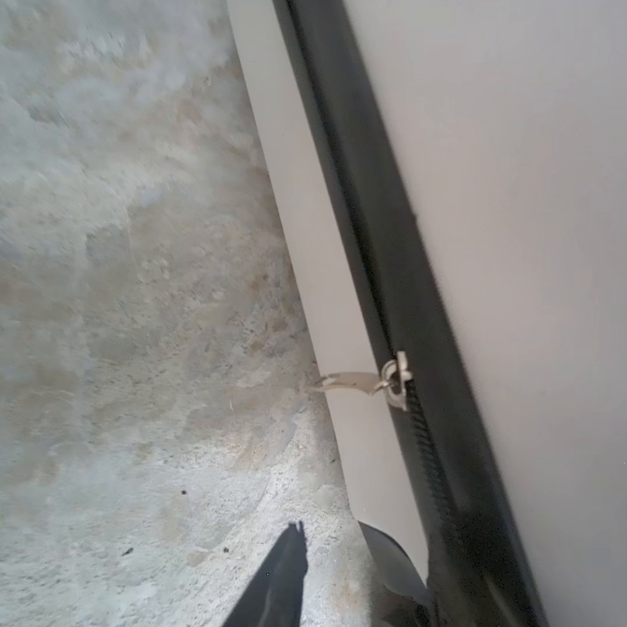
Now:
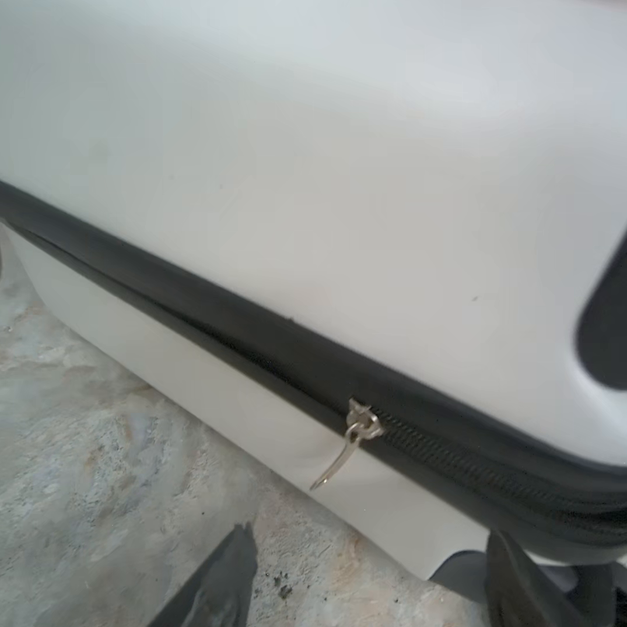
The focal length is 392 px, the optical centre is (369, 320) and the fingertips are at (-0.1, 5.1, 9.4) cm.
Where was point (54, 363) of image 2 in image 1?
[241, 152]
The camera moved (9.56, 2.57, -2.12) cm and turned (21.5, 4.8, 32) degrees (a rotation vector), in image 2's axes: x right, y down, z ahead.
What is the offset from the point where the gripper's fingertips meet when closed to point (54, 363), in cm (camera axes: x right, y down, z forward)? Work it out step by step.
In image 1: (241, 152)
Lens distortion: small
Corrected for the turn = (241, 152) rotated by (-21.5, -4.8, -32) degrees = (182, 397)
Parallax in x = 182 - 54 = 128 px
Pixels from centre = 182 - 369 = -187 px
Depth = (focal length * move right - pixels from centre * move ahead) / parallax = (392 * 9.56 - (-187) * (-2.12)) / 128 = (3747.52 - 396.44) / 128 = 3351.08 / 128 = 26.2 cm
Right of the camera: about -21.0 cm
Down from the camera: about 2.6 cm
Offset = (right, down, depth) - fingertips = (-21.0, 2.6, 26.2) - (-0.1, 5.1, 9.4) = (-20.9, -2.5, 16.8) cm
Between the fingers? no
